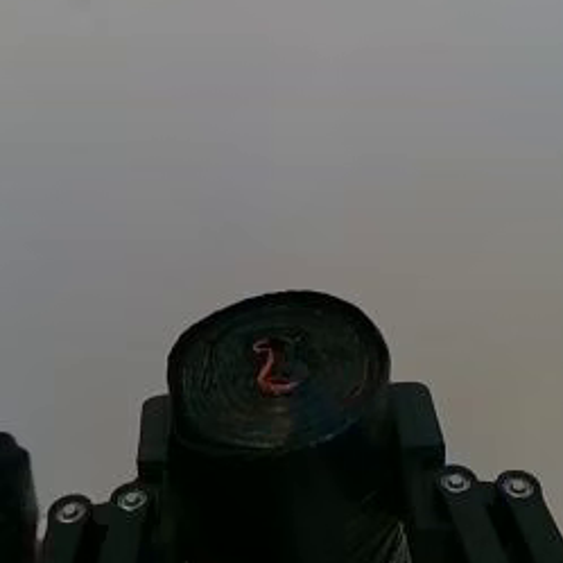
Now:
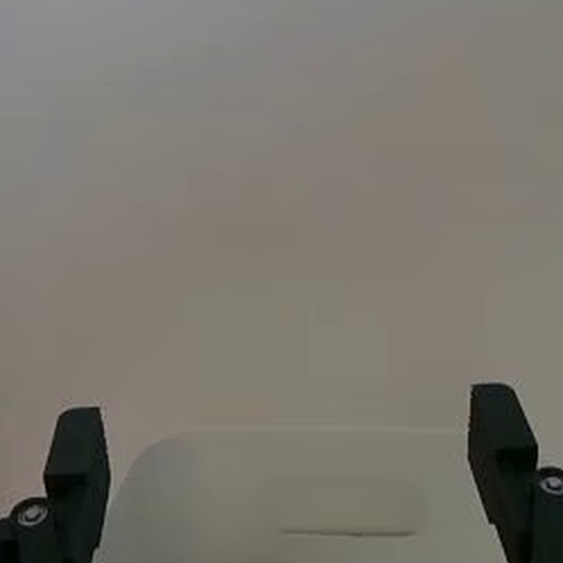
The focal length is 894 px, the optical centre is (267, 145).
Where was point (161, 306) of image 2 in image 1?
[553, 414]
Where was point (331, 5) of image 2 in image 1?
out of view
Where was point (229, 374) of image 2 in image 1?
out of view
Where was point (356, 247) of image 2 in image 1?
out of view
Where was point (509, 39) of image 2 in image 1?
out of view
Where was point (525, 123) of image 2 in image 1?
out of view
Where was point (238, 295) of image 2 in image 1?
out of view
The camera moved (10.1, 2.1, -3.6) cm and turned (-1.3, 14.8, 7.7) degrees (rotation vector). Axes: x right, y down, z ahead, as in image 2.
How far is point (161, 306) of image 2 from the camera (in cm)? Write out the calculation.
In image 1: (553, 414)
Lens distortion: small
Without the rotation = (553, 414) rotated by (1.3, -14.8, -7.7) degrees = (342, 356)
Shift in x = 342 - 161 = 181 px
Pixels from centre = 342 - 267 = 75 px
Depth = (focal length * move right - pixels from centre * move ahead) / shift = (894 * 10.1 - 75 * (-3.6)) / 181 = (9029.4 - (-270)) / 181 = 9299.4 / 181 = 51.4 cm
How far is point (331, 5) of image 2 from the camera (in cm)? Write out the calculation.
In image 1: out of view, so can't triangulate
Depth by eye ~ 45.6 cm
